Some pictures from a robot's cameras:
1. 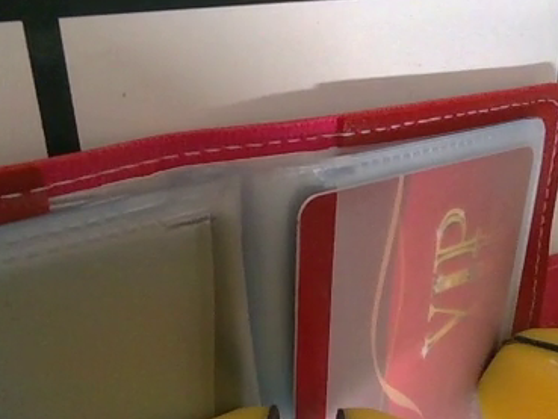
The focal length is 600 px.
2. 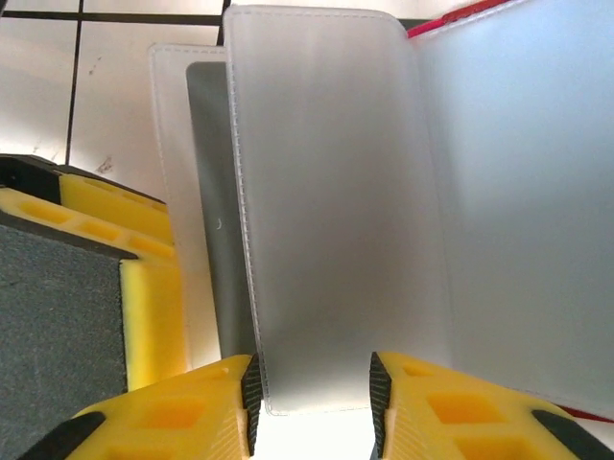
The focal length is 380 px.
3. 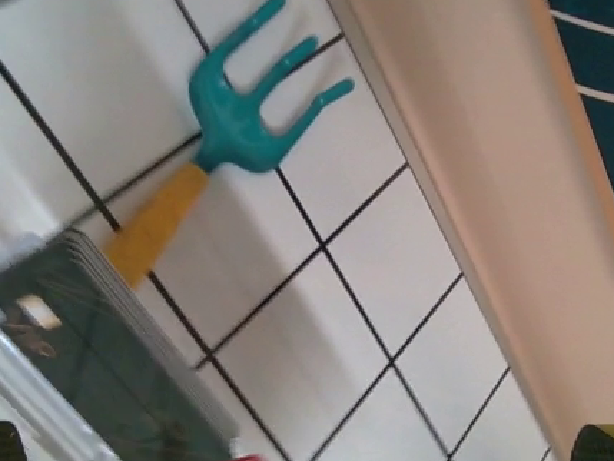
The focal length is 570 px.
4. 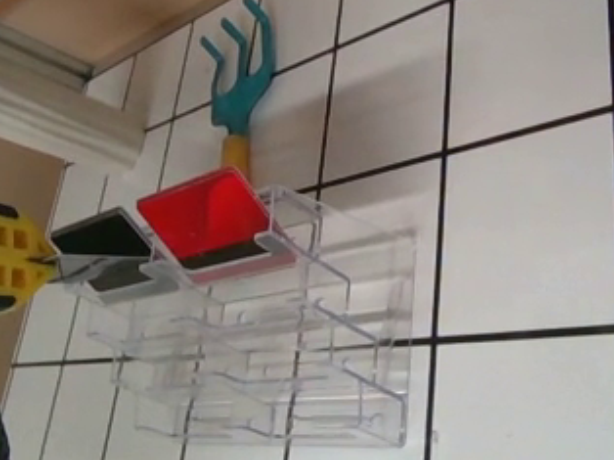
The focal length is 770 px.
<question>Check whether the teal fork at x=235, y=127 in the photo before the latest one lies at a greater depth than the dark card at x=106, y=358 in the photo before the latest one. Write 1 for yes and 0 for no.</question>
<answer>1</answer>
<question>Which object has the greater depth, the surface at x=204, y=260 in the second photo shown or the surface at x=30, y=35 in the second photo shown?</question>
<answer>The surface at x=30, y=35 in the second photo shown, I'd say.</answer>
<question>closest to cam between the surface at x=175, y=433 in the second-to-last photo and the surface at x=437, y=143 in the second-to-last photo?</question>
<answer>The surface at x=175, y=433 in the second-to-last photo is nearer the lens.</answer>
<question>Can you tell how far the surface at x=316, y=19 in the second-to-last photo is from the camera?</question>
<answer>That's 36.2 centimeters.</answer>
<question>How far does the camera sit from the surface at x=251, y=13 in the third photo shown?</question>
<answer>Close to 33.2 centimeters.</answer>
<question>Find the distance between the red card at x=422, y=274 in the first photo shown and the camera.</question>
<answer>The red card at x=422, y=274 in the first photo shown sits about 10.2 centimeters away.</answer>
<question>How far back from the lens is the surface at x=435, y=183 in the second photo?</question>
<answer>The camera is 10.6 centimeters from the surface at x=435, y=183 in the second photo.</answer>
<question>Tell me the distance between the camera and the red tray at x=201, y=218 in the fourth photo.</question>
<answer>38.5 centimeters.</answer>
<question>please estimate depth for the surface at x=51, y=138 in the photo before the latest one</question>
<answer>26.1 centimeters.</answer>
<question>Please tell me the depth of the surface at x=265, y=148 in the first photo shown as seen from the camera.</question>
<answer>I'd say 8.4 centimeters.</answer>
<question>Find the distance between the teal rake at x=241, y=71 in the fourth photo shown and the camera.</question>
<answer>About 58.9 centimeters.</answer>
